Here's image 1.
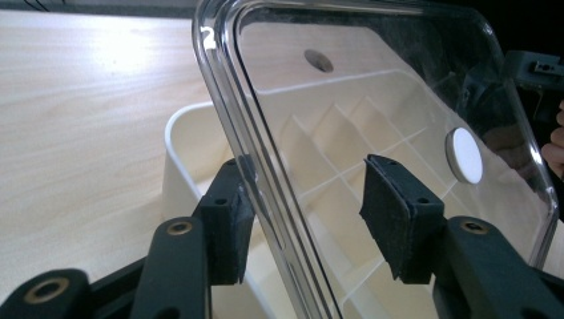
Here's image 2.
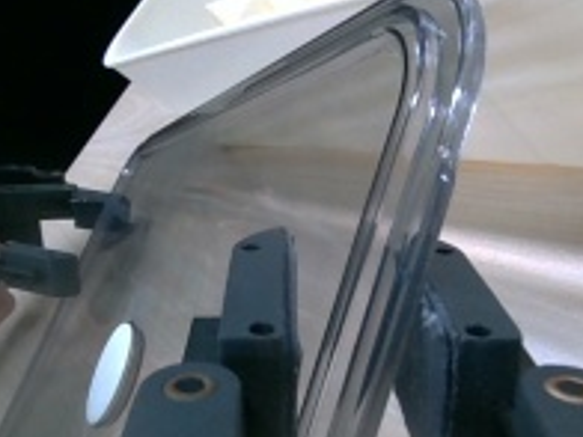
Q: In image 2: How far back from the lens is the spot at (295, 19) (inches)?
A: 7.0
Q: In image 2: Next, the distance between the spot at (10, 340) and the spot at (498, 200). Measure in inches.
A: 14.5
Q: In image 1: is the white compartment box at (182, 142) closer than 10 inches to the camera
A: Yes
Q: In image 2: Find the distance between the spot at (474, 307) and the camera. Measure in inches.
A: 3.2
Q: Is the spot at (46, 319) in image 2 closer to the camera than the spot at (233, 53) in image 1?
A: No
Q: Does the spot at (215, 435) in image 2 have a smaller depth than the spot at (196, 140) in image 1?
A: Yes
